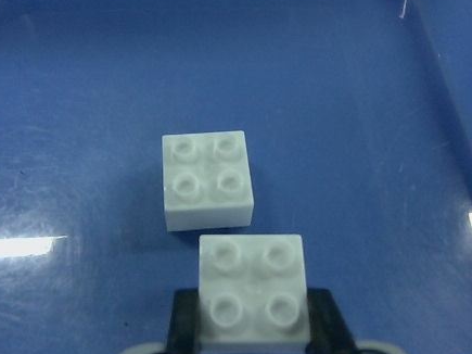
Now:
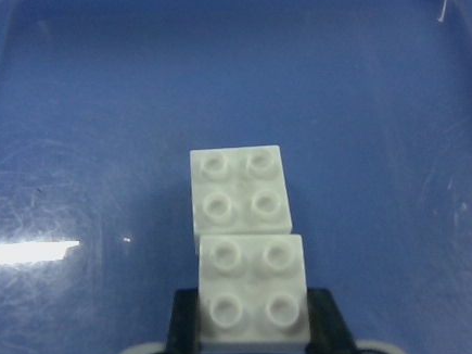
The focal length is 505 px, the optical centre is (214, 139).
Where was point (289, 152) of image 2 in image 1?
[255, 139]
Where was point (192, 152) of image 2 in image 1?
[164, 137]
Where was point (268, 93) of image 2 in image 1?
[238, 85]
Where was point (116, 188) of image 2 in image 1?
[94, 171]
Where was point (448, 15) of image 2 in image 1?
[407, 13]
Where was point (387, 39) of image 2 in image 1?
[350, 35]
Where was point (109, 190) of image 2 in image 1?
[87, 173]
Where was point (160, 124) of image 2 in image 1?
[136, 112]
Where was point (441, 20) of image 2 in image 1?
[401, 17]
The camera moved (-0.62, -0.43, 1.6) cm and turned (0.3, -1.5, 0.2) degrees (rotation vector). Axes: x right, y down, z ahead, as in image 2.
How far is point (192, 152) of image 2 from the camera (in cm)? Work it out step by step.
Same point in image 1: (164, 137)
Lens distortion: small
With the camera's turn undone = (164, 137) rotated by (-0.3, 1.5, -0.2) degrees = (177, 140)
Shift in x = 177 − 192 = -15 px
Pixels from centre = 177 − 214 = -37 px
Depth = (focal length × move right − pixels from centre × move ahead) ÷ shift = (505 × (-0.62) − (-37) × 1.6) ÷ (-15) = (-313.1 − (-59.2)) ÷ (-15) = -253.9 ÷ (-15) = 16.9 cm
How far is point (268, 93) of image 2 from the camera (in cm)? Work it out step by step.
Same point in image 1: (238, 85)
Lens distortion: small
With the camera's turn undone = (238, 85) rotated by (-0.3, 1.5, -0.2) degrees = (251, 87)
Shift in x = 251 − 268 = -17 px
Pixels from centre = 251 − 214 = 37 px
Depth = (focal length × move right − pixels from centre × move ahead) ÷ shift = (505 × (-0.62) − 37 × 1.6) ÷ (-17) = (-313.1 − 59.2) ÷ (-17) = -372.3 ÷ (-17) = 21.9 cm
